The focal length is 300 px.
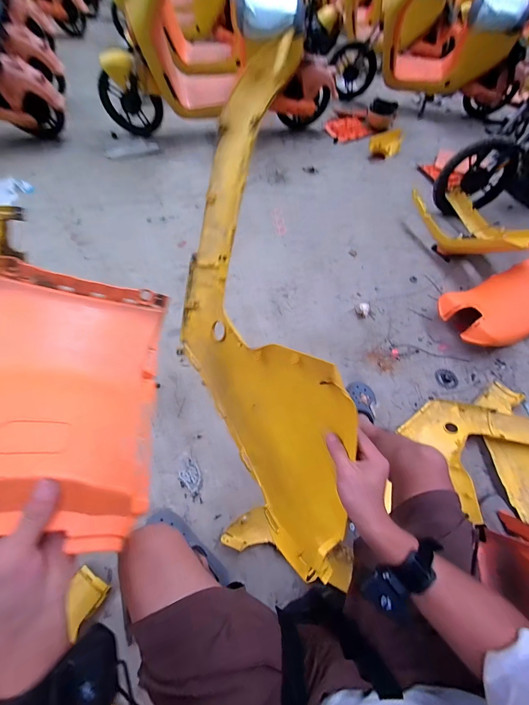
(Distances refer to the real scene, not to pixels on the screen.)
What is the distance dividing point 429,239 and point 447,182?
356mm

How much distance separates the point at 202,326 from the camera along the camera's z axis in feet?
2.112

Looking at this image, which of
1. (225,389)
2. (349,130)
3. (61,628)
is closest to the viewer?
(61,628)

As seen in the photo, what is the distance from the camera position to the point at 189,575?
1.353 feet

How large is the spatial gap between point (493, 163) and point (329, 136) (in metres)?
1.135

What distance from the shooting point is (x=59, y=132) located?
188.0cm

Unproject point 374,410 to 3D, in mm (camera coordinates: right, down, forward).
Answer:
(369, 195, 987)

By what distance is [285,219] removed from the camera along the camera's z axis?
1596 millimetres

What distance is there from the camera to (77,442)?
279 mm

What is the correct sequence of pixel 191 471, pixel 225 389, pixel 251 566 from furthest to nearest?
1. pixel 191 471
2. pixel 251 566
3. pixel 225 389

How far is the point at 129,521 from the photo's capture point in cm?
28.5

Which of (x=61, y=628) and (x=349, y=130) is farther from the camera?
(x=349, y=130)

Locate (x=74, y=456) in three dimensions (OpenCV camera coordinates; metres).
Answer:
(-0.171, 0.094, 0.266)

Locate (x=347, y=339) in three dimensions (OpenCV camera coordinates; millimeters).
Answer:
(335, -54, 1188)

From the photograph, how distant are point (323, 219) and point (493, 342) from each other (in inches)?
40.56

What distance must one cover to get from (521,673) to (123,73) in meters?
2.612

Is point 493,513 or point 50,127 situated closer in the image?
point 493,513

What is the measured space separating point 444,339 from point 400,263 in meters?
0.467

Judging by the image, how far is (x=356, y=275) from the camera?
1.417 m

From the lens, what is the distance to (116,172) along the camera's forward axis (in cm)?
176.9

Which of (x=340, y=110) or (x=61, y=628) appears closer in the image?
(x=61, y=628)

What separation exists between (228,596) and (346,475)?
0.888 ft

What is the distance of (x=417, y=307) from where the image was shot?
4.376 ft
